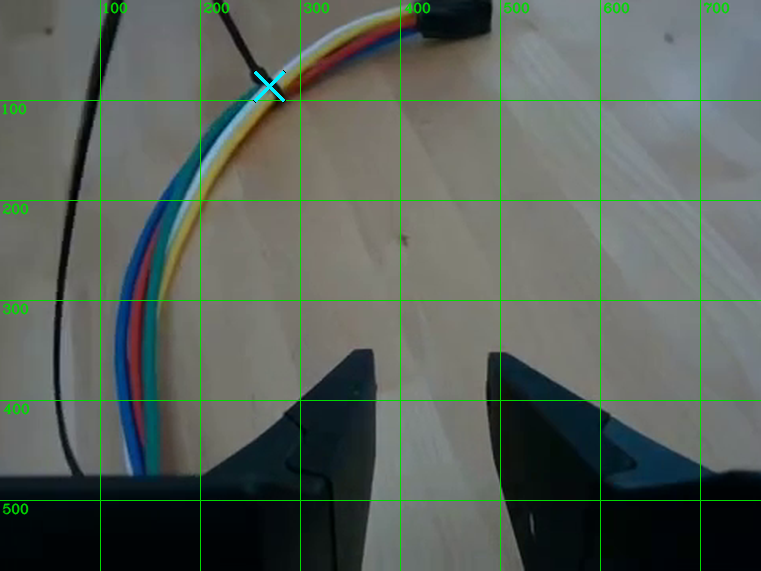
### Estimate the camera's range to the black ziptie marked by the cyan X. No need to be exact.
Approximately 27 centimeters

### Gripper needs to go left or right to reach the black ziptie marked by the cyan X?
Left

